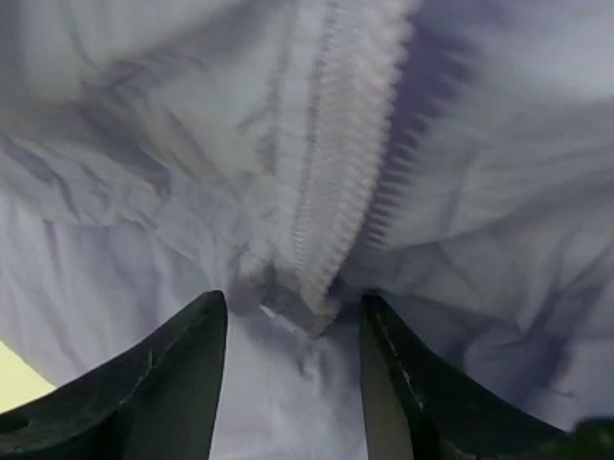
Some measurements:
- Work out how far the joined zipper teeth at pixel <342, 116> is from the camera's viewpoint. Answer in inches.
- 3.9 inches.
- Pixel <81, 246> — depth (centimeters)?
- 18.9 centimeters.
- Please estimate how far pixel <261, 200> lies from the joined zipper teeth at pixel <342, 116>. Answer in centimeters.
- 3.8 centimeters.
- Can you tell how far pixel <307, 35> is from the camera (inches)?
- 3.8 inches.
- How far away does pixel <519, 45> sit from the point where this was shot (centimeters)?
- 8.0 centimeters.
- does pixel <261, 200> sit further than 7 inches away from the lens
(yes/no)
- No.
